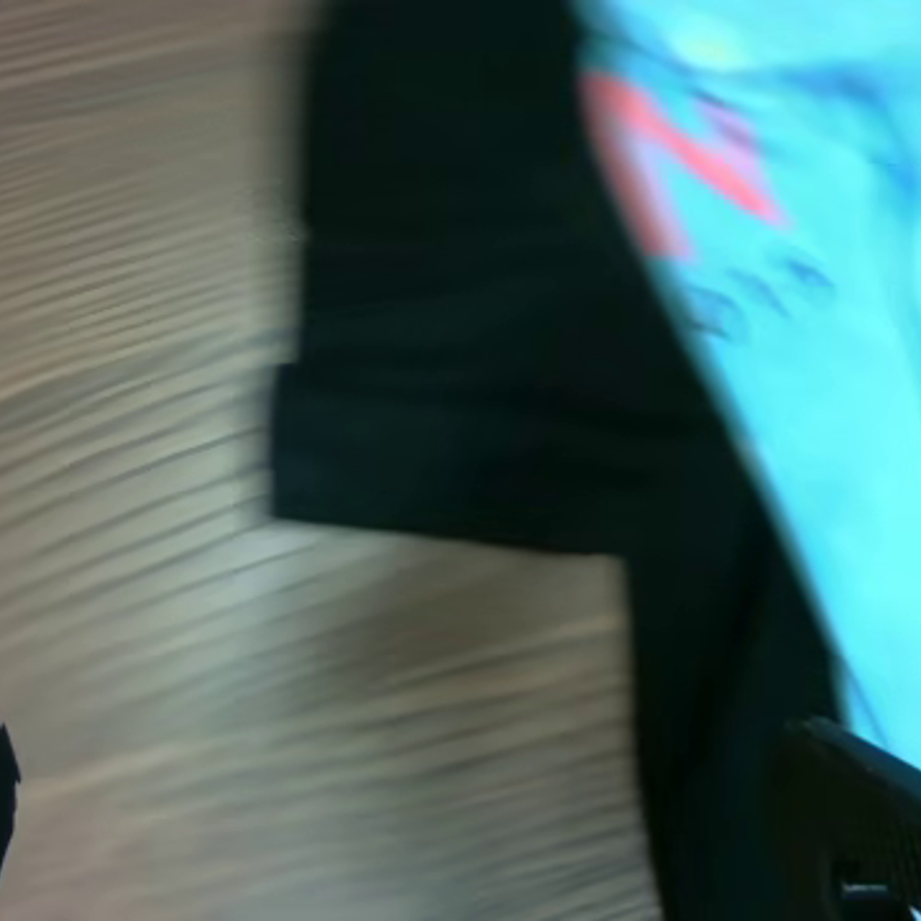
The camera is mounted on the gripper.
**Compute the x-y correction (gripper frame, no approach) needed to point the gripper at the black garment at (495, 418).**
3.1 centimeters to the right / 2.4 centimeters down.

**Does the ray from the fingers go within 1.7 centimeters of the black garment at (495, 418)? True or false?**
False.

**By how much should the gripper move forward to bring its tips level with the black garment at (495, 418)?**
16.5 centimeters.

